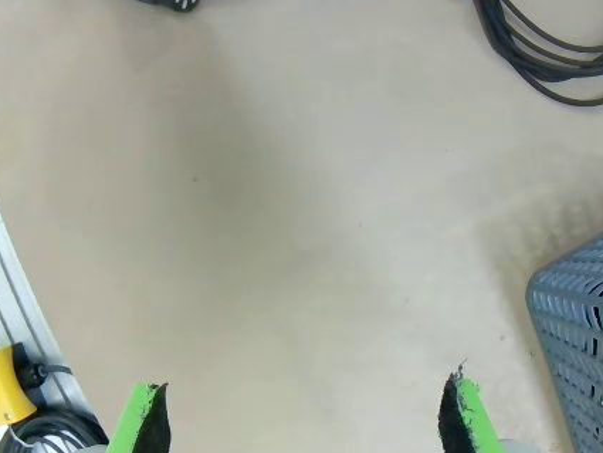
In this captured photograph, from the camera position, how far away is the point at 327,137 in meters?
0.322

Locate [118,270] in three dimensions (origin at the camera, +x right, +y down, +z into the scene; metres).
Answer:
(-0.122, 0.028, 0.326)

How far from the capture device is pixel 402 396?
1.055 feet

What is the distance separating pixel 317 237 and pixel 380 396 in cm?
11.3

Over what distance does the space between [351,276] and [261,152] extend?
0.097m

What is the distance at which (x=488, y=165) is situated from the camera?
31.9 centimetres

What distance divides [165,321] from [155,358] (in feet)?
0.088

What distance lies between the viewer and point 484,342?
1.049 feet

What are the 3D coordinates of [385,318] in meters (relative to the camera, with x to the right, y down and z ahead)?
(0.054, 0.059, 0.322)

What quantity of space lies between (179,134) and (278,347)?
0.152m

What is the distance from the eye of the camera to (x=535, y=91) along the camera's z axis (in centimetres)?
31.8

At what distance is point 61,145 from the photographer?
1.073 feet

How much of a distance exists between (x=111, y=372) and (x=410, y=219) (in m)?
0.226

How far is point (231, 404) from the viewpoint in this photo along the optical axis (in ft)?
1.065

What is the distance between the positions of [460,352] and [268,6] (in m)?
0.263

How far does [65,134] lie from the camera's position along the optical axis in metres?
0.327

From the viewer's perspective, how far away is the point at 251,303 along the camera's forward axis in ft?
1.063

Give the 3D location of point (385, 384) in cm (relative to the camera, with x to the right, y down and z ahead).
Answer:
(5.5, 10.3, 32.2)
